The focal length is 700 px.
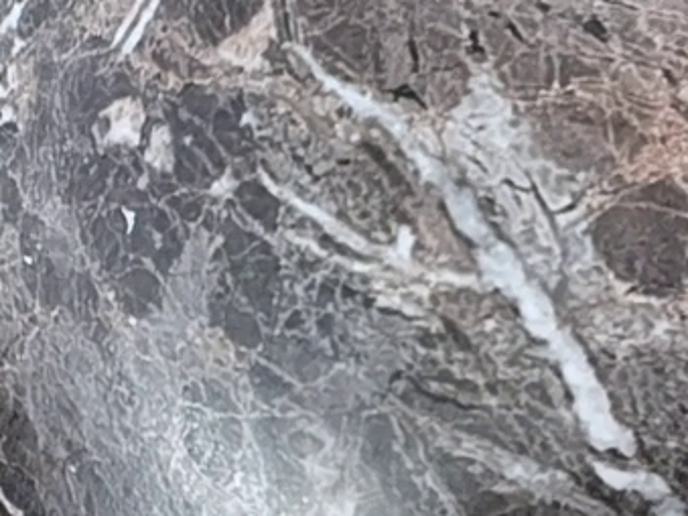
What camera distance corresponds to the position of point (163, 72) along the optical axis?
14.5 centimetres

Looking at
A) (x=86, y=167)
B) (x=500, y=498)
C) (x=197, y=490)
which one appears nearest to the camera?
(x=500, y=498)

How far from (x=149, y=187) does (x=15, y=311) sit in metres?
0.051

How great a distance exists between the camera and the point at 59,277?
0.497 ft

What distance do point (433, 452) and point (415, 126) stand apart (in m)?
0.054

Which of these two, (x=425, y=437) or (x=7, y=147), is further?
(x=7, y=147)

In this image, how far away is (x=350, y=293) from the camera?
0.385 ft

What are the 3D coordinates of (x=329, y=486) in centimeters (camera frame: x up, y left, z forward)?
(-3.9, 0.3, 11.5)

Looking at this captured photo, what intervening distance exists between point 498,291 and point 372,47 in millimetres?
50

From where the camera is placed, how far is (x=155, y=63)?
0.146 m

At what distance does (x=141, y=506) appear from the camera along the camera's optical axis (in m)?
0.133

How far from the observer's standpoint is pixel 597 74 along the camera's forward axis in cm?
10.3

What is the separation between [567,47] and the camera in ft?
0.346

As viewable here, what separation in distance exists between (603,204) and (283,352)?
0.060 metres

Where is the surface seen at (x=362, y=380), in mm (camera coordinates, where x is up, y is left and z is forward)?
(-20, -3, 114)

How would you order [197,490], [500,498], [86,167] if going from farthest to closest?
[86,167]
[197,490]
[500,498]

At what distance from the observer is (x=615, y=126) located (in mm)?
100

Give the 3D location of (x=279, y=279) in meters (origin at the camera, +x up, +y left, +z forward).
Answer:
(-0.004, 0.012, 0.124)

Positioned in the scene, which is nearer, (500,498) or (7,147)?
(500,498)

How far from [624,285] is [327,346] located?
0.164ft

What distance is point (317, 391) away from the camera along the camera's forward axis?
118 mm

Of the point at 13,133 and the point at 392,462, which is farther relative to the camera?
the point at 13,133

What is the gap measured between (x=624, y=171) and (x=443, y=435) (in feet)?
0.164
